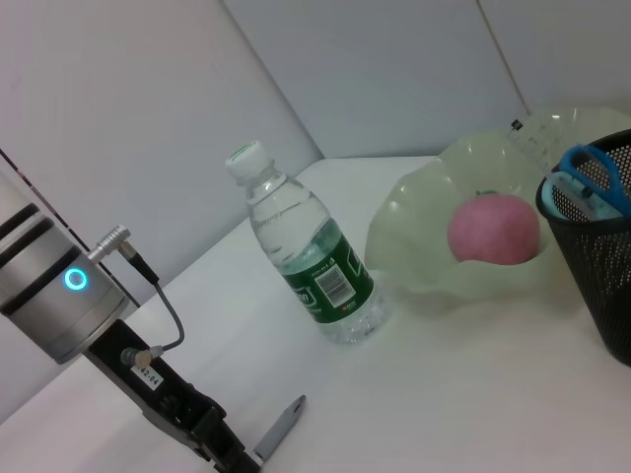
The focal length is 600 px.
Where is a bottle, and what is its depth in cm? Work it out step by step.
Position in the image: (303, 241)
Edge pixels: (240, 148), (366, 337)
Size in the image = √((366 - 240)² + (337 - 148)²) = 227 px
Actual size ≈ 17.8 cm
Depth = focal length × actual size / size in the image = 600 × 17.8 / 227 = 47.0 cm
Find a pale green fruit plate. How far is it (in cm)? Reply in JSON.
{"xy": [406, 245], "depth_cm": 50.2}
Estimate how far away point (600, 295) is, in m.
0.305
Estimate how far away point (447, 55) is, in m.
0.603
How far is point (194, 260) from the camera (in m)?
0.893
